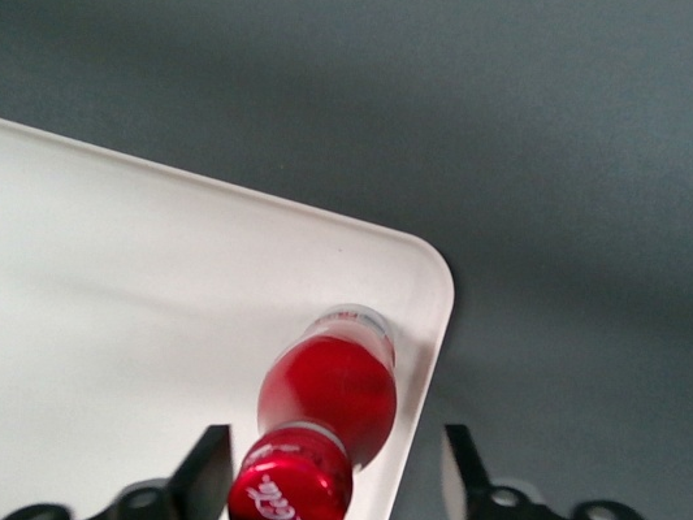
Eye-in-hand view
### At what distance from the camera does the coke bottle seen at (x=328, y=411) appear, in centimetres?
16.8 centimetres

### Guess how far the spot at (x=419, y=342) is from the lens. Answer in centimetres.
28.9 centimetres

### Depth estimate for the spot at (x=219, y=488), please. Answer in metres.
0.134 metres

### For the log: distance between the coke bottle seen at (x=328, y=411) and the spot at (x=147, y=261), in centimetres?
17.7 centimetres

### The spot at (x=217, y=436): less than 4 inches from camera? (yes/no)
No

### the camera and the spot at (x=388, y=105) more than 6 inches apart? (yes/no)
Yes

